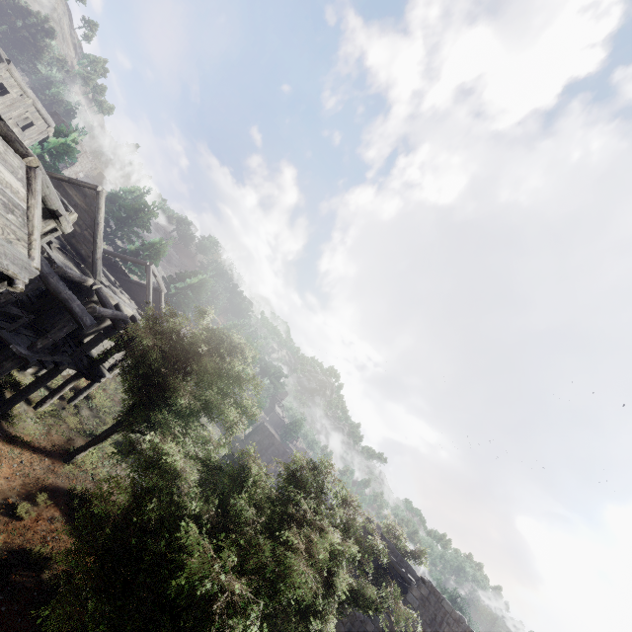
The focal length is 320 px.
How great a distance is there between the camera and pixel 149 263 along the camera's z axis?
26.2 meters

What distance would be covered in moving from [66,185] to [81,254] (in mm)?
4224

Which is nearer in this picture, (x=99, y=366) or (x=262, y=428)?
(x=99, y=366)

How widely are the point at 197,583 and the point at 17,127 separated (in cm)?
2992

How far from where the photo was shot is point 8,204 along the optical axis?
248 inches

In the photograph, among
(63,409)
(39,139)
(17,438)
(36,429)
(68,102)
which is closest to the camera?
(17,438)

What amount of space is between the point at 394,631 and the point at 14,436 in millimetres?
21148

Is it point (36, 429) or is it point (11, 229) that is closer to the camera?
point (11, 229)

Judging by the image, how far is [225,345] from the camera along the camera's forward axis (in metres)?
15.1

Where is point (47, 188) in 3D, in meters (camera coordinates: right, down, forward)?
(-6.79, -3.24, 8.00)

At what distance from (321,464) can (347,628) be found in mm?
11028

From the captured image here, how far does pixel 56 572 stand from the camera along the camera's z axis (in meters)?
10.6

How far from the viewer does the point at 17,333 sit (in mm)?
12812

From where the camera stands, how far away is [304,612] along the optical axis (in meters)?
10.5

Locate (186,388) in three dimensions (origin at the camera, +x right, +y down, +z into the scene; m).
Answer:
(-5.50, 3.07, 13.38)

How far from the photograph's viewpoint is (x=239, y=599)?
18.6ft

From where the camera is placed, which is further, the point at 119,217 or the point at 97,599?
the point at 119,217

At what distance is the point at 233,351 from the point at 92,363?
7572 mm

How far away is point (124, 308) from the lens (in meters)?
19.0

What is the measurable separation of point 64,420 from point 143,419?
7676mm

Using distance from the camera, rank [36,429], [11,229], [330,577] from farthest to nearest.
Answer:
[36,429] > [330,577] > [11,229]

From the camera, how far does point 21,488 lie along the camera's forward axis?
39.5 feet

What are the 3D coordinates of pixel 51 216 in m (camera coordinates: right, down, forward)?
(-7.32, -2.75, 8.76)
